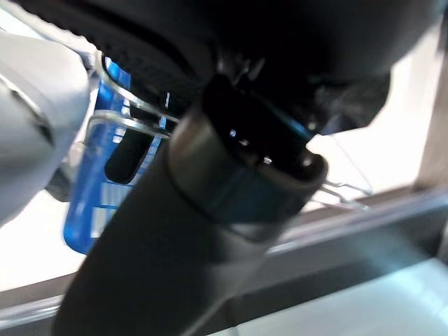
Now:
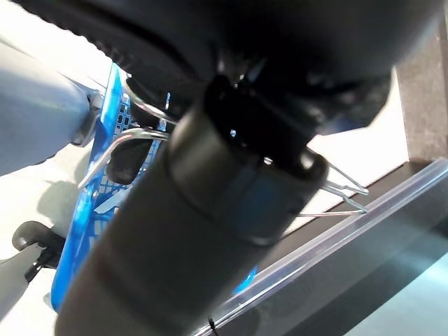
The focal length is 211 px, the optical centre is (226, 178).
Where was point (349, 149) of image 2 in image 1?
[367, 158]
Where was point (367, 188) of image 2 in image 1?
[370, 195]
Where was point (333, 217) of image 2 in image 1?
[332, 212]
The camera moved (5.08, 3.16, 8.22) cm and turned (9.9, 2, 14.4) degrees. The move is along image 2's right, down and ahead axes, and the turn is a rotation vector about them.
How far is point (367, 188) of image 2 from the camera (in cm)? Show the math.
In image 1: (370, 195)
Lens distortion: small
Without the rotation = (370, 195) rotated by (-9.9, -2, -14.4) degrees = (366, 196)
Disparity in y = 196 - 188 = 8 px, too small to triangulate
Depth ≈ 67.6 cm
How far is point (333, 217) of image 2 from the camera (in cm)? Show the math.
In image 1: (332, 212)
Lens distortion: small
Without the rotation = (332, 212) rotated by (-9.9, -2, -14.4) degrees = (336, 222)
Disparity in y = 222 - 217 = 5 px, too small to triangulate
Depth ≈ 61.4 cm
